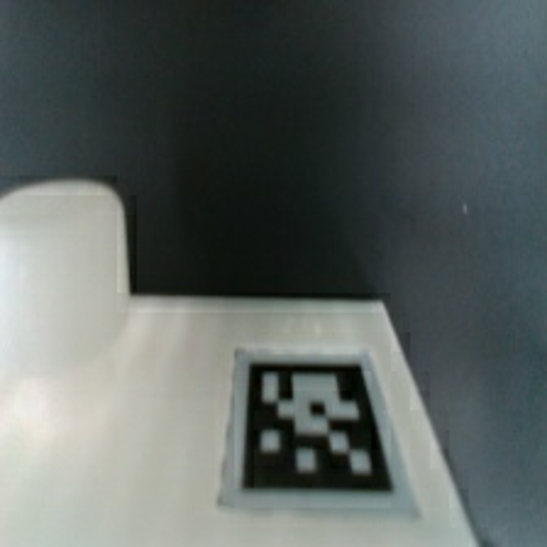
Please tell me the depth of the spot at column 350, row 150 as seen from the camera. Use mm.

around 77 millimetres

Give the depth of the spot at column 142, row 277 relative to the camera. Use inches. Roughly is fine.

around 3 inches

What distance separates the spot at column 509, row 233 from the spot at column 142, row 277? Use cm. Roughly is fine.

around 8 centimetres

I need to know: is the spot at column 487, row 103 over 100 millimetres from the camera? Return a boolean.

false

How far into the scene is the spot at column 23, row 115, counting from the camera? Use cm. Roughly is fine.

around 8 centimetres

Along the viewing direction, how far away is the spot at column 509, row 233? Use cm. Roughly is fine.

around 8 centimetres

